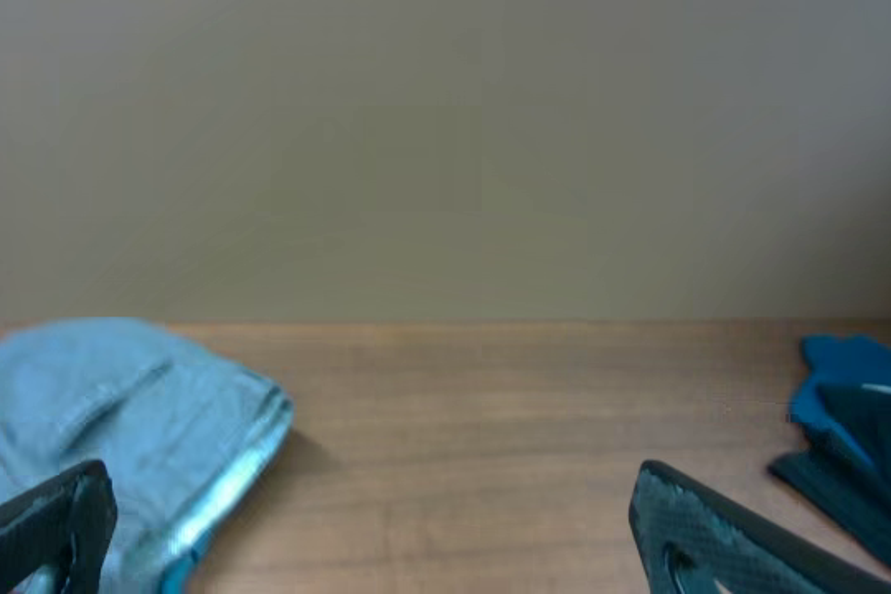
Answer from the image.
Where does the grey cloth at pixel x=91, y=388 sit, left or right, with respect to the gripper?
left
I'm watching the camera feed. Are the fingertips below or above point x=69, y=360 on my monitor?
below
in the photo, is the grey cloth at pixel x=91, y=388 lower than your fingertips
no
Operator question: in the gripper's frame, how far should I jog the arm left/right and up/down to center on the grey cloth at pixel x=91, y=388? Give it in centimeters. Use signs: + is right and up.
[-23.7, -19.0]
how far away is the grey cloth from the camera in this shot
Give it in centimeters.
44.3
